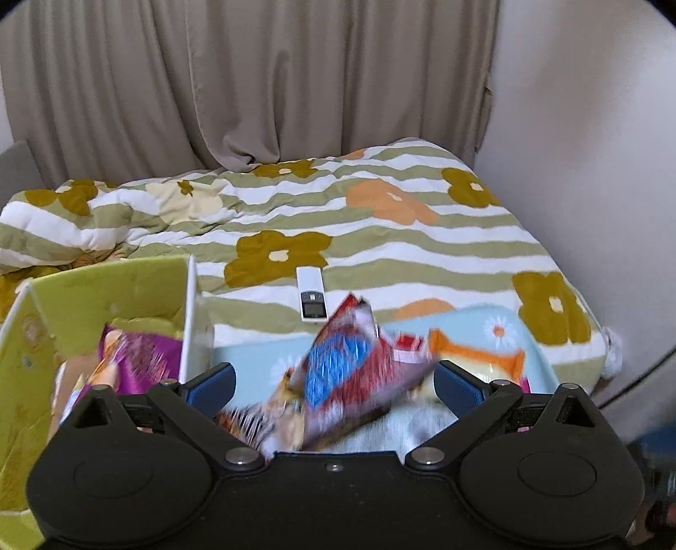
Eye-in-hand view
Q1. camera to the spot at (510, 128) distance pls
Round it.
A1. 1.04 m

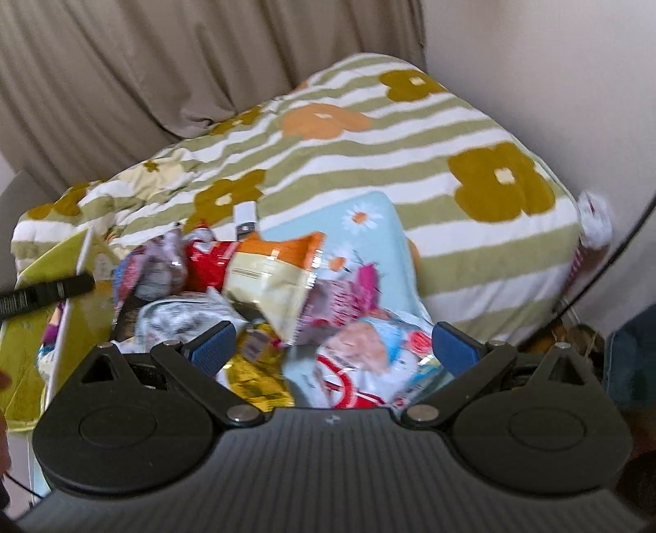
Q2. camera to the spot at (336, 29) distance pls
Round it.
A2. 1.08 m

